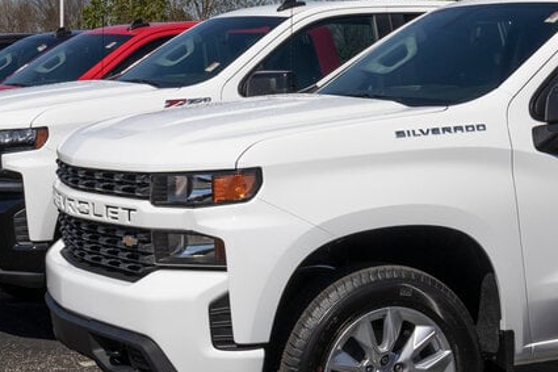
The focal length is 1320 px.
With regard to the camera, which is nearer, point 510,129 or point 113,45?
point 510,129

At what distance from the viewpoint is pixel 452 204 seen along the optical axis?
195 inches

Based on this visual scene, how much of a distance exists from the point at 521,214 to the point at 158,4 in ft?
98.8

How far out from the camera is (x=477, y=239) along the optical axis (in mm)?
5032

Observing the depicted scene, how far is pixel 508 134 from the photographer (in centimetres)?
511

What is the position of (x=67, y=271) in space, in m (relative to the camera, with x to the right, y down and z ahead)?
(-0.85, 0.34, 5.36)

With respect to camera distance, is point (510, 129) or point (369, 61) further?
point (369, 61)

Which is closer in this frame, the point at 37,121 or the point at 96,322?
the point at 96,322

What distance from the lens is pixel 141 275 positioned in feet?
16.3

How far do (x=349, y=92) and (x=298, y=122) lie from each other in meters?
0.95

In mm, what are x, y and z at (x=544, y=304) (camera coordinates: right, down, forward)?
(1052, 469, 5203)

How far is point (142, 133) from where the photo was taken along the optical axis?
5.19 meters

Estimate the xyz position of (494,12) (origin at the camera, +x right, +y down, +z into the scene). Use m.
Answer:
(0.98, -0.79, 5.97)

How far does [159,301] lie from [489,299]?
1.33 meters

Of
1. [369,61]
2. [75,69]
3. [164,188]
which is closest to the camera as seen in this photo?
[164,188]

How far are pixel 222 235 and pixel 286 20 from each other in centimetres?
431

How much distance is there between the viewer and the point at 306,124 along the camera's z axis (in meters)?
4.97

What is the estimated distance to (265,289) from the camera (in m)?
4.72

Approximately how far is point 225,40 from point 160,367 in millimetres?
4450

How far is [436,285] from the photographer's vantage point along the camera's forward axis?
4974mm

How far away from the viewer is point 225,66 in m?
8.52

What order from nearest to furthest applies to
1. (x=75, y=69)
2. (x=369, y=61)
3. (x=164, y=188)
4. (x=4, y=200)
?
(x=164, y=188), (x=369, y=61), (x=4, y=200), (x=75, y=69)

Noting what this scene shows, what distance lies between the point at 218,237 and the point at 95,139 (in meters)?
0.93
